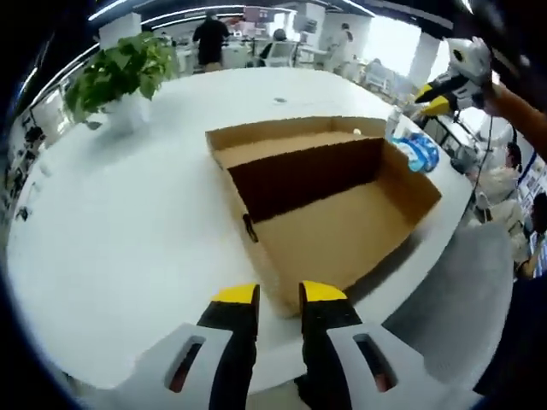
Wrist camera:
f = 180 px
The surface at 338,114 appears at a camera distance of 51 cm.
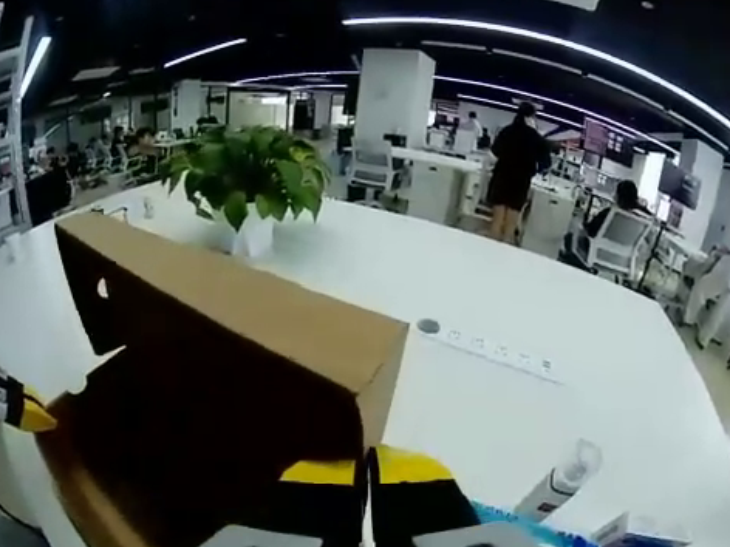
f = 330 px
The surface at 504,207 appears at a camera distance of 255 cm.
